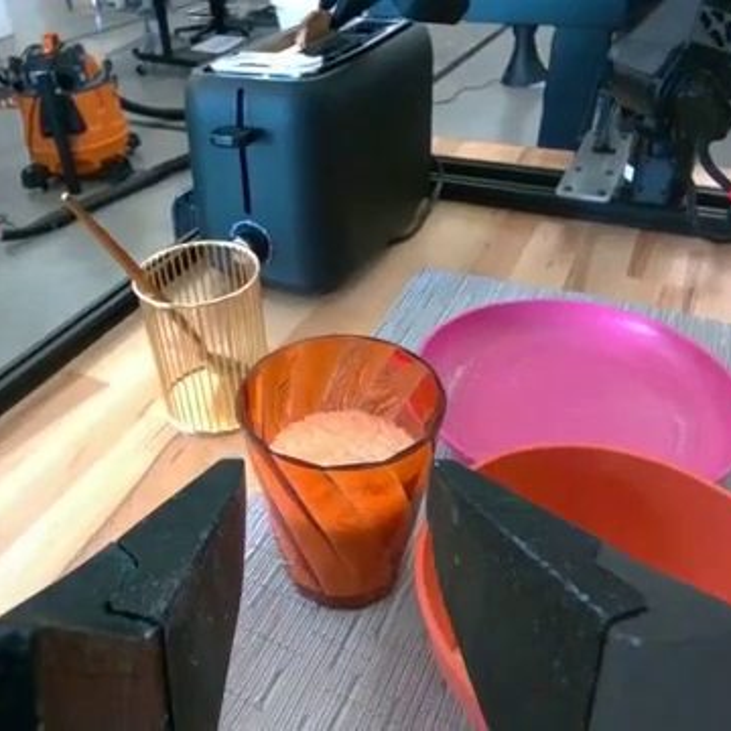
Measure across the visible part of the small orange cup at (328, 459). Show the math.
Actual size ≈ 12.6 cm
Endpoints: (298, 588), (357, 337)
Apparent size = √((357 − 298)² + (588 − 337)²) = 258 px
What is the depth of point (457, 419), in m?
0.418
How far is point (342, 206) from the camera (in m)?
0.517
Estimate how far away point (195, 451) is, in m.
0.423
